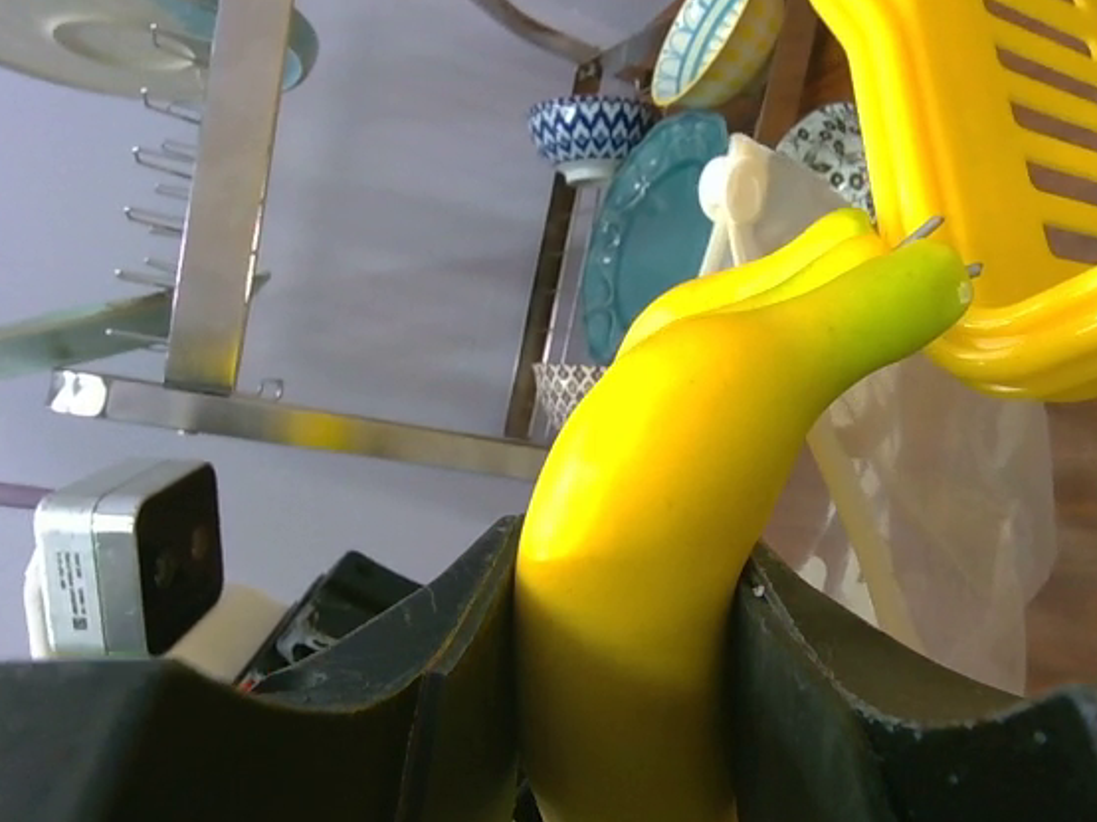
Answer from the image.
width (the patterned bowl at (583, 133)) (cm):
8.9
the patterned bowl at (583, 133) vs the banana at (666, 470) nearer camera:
banana
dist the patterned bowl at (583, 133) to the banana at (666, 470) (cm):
57.9
